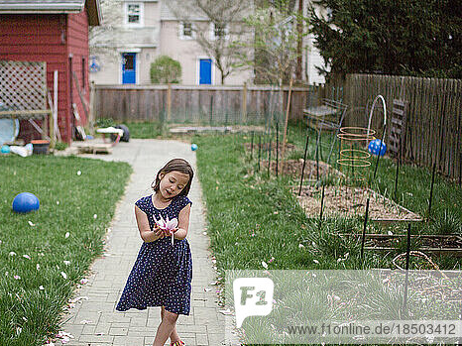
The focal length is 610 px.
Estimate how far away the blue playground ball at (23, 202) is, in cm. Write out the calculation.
Opposite edges: (11, 202), (39, 202)
Real size ≈ 34.8 cm
Apparent size = 39 - 11 = 28 px
Distance = focal length * real size / apparent size = 610 * 34.8 / 28 = 758.1 cm
